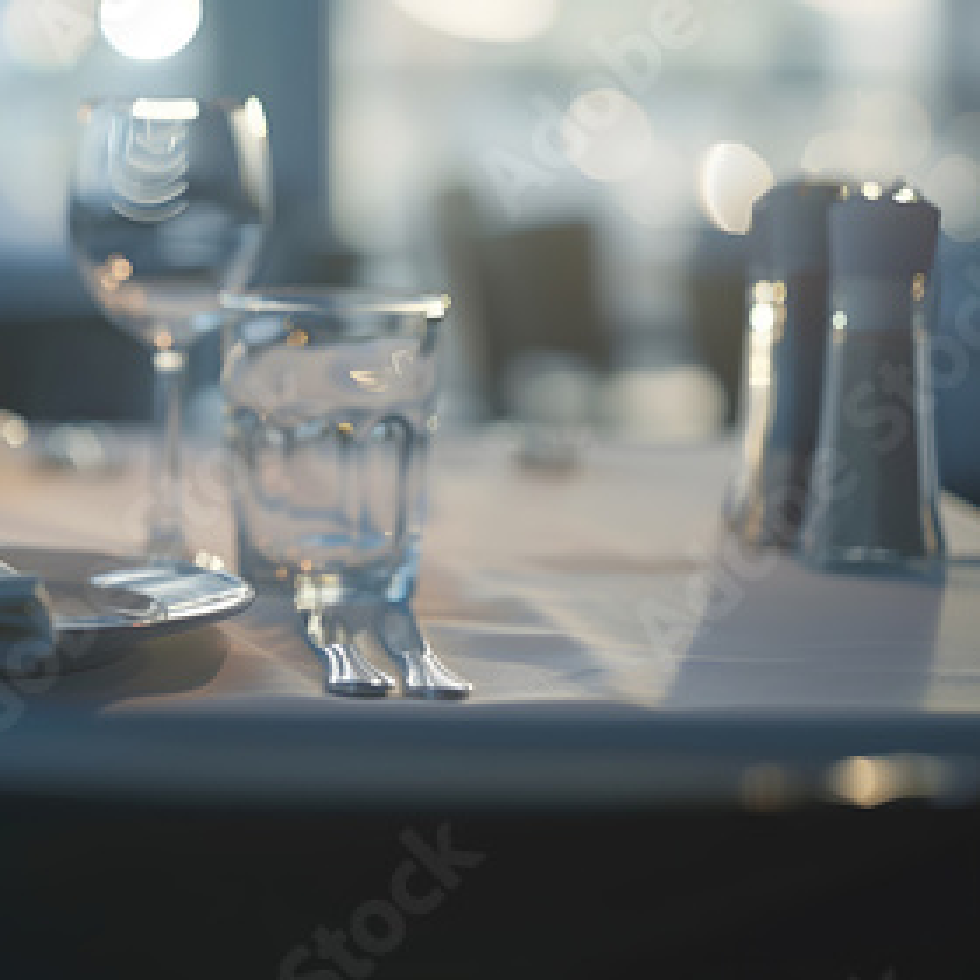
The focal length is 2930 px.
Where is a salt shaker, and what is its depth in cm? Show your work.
Pixel: (876, 390)
Edges: (873, 568), (883, 187)
Span in the image = √((883 − 873)² + (568 − 187)²) = 381 px
True span ≈ 15.9 cm
Depth = focal length × true span ÷ span in the image = 2930 × 15.9 ÷ 381 = 122.3 cm
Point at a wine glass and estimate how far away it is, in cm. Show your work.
Pixel: (169, 243)
Edges: (159, 558), (173, 99)
Span in the image = √((173 − 159)² + (558 − 99)²) = 459 px
True span ≈ 19.4 cm
Depth = focal length × true span ÷ span in the image = 2930 × 19.4 ÷ 459 = 123.8 cm
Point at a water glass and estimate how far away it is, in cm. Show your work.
Pixel: (330, 439)
Edges: (330, 292), (330, 603)
Span in the image = 603 − 292 = 311 px
True span ≈ 12.2 cm
Depth = focal length × true span ÷ span in the image = 2930 × 12.2 ÷ 311 = 114.9 cm
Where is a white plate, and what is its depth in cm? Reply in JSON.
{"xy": [71, 593], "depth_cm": 108.6}
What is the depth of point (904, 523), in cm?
121.8
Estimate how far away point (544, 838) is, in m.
1.095
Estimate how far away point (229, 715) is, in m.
0.973
